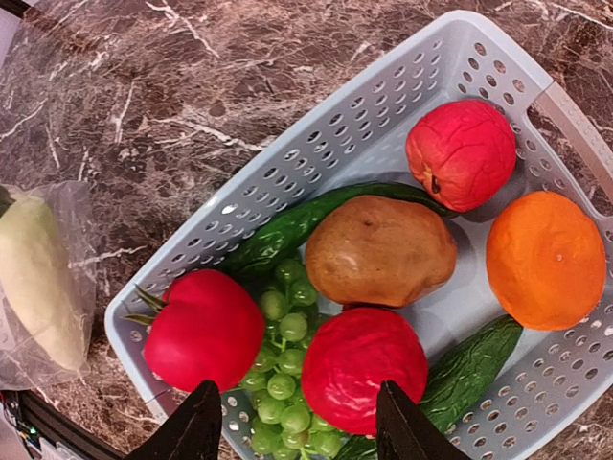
(1) Looking at the image, is the orange at x=546, y=256 situated on the gripper's left or right?
Options: right | left
Solution: right
(2) Report the orange at x=546, y=256's offset above or below the gripper's aim line in the end effector's frame. I need it in inches.
Solution: 0.6in up
